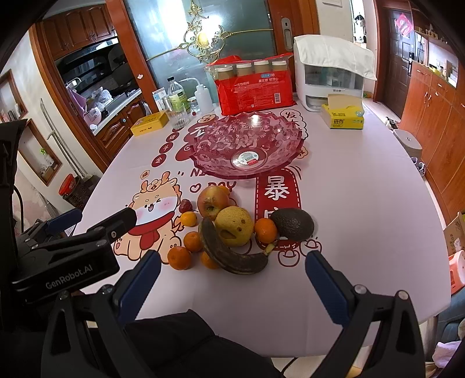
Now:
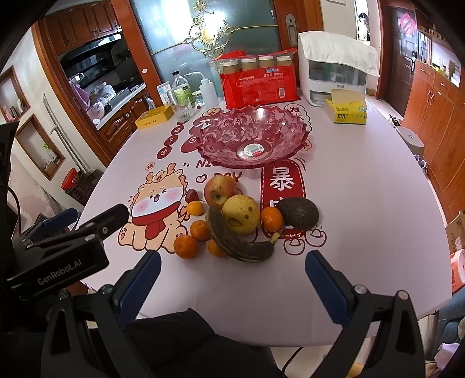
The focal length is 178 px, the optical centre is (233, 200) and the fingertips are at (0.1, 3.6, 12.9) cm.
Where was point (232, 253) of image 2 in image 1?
[225, 265]
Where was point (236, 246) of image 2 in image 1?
[229, 258]
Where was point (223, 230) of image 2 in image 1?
[215, 242]
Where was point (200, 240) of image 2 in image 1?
[194, 251]
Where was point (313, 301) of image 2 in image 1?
[308, 310]
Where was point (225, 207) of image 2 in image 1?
[218, 219]
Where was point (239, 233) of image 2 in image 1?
[232, 245]
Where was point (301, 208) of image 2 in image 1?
[295, 219]
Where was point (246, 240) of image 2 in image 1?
[238, 252]
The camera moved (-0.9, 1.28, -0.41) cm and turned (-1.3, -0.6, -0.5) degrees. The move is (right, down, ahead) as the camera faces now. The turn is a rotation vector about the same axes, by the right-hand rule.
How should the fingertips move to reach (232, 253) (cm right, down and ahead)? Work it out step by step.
Match in image 1: (225, 265)
Lens distortion: small
Without the rotation = (225, 265) rotated by (1.3, 0.6, 0.5) degrees = (226, 260)
Parallax in y = 260 - 253 = 7 px, too small to triangulate
Estimated depth ≈ 26.3 cm
Right of the camera ≈ -0.1 cm
Down from the camera ≈ 8.0 cm
From the fingertips = (right, down, depth) - fingertips = (-0.1, 8.0, 26.3) - (0.1, 3.6, 12.9) = (-0.2, 4.4, 13.4) cm
If I closed now, would that point be between the fingertips? no
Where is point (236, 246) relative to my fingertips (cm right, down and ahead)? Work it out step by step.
Match in image 1: (229, 258)
Lens distortion: small
Without the rotation = (229, 258) rotated by (1.3, 0.6, 0.5) degrees = (230, 254)
Parallax in y = 254 - 246 = 8 px, too small to triangulate
Estimated depth ≈ 26.6 cm
Right of the camera ≈ 0.6 cm
Down from the camera ≈ 7.0 cm
From the fingertips = (right, down, depth) - fingertips = (0.6, 7.0, 26.6) - (0.1, 3.6, 12.9) = (0.5, 3.4, 13.7) cm
If I closed now, would that point be between the fingertips? no
